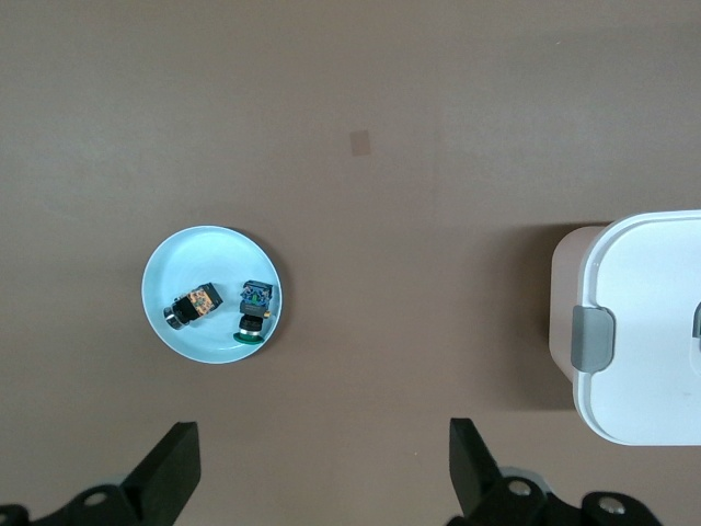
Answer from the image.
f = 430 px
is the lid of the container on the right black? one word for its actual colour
White
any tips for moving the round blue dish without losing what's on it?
Keep it level and move it slowly so the small parts don't slide off.
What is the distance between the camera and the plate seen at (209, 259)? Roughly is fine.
56 cm
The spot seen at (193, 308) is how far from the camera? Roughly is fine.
55 cm
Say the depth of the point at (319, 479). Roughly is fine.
61 cm
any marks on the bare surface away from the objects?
Yes, there's a small, slightly darker brownish square patch on it.
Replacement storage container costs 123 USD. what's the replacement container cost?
123 USD
